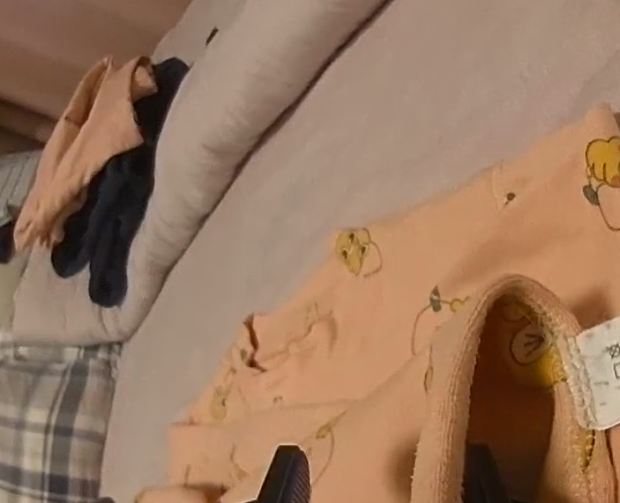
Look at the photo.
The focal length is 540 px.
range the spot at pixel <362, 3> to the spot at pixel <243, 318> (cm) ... 18.4
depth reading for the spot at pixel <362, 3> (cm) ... 27.0
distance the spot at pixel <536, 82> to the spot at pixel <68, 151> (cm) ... 45.5
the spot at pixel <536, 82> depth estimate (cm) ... 14.1
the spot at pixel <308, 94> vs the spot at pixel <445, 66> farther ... spot at pixel <308, 94>
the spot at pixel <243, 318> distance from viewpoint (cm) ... 29.6
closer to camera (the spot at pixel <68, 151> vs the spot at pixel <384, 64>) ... spot at pixel <384, 64>
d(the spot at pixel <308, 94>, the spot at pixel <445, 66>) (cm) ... 15.3
